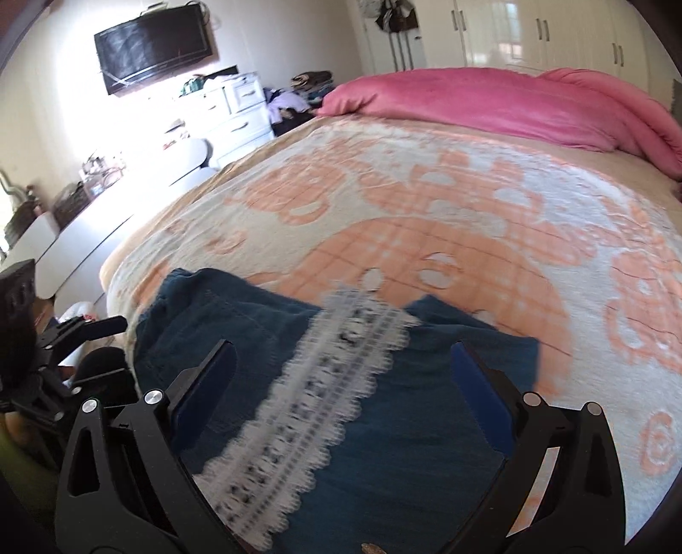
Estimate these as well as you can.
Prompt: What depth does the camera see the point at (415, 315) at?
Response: Roughly 19.9 centimeters from the viewpoint.

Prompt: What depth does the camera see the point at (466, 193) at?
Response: Roughly 34.1 centimeters from the viewpoint.

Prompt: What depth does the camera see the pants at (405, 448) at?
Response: Roughly 13.3 centimeters from the viewpoint.

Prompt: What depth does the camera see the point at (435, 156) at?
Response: Roughly 45.3 centimeters from the viewpoint.

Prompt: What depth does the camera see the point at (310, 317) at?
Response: Roughly 21.7 centimeters from the viewpoint.

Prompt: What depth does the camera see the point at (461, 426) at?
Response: Roughly 13.0 centimeters from the viewpoint.

